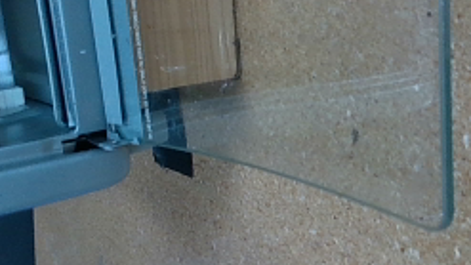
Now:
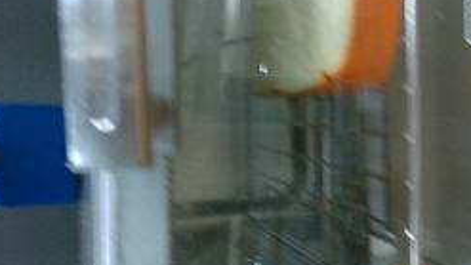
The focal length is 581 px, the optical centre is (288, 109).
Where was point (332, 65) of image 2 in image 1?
out of view
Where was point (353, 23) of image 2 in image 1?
out of view
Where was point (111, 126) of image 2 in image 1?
out of view
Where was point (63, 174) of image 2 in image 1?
out of view
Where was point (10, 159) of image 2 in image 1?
out of view
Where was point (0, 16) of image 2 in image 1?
out of view
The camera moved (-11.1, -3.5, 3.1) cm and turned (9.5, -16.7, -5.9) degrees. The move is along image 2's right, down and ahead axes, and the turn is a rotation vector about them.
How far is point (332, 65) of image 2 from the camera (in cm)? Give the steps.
Match in image 1: out of view, so can't triangulate
Depth by eye ≈ 23.9 cm
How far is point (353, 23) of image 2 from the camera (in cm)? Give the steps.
Match in image 1: out of view, so can't triangulate
Depth by eye ≈ 22.7 cm
